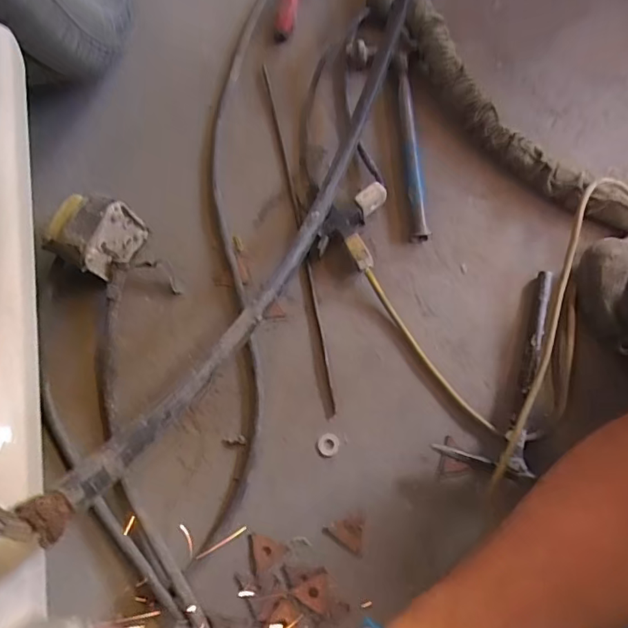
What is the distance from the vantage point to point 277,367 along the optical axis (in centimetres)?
58.2

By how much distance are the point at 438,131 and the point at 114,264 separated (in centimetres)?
45.9

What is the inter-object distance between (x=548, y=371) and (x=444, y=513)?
191 mm

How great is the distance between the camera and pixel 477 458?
535 millimetres

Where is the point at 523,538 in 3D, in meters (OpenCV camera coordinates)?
(0.108, 0.116, 0.261)

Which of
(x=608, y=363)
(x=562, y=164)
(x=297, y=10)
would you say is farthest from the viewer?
(x=297, y=10)

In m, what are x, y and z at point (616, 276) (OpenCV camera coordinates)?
(0.335, -0.042, 0.561)

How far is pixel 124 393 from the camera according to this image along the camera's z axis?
0.58 m

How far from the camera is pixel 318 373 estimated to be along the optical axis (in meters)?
0.58

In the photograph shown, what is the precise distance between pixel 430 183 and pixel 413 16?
36.1 cm

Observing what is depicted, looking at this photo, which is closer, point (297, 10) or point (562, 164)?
point (562, 164)

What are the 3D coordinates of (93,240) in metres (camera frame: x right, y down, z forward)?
(-0.239, -0.080, 0.549)

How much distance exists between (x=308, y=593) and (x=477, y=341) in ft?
1.07

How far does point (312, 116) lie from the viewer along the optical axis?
0.71m

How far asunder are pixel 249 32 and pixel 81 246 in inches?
15.86

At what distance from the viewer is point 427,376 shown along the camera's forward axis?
0.58m

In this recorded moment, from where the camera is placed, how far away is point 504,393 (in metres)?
0.56

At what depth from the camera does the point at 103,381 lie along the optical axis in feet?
1.89

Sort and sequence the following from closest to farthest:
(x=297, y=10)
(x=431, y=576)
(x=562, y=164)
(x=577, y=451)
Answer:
(x=577, y=451) → (x=431, y=576) → (x=562, y=164) → (x=297, y=10)

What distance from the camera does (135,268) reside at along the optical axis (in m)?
0.60

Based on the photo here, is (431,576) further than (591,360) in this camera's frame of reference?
No

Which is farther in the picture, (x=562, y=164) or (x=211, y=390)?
(x=562, y=164)

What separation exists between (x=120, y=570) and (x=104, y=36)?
0.59 m
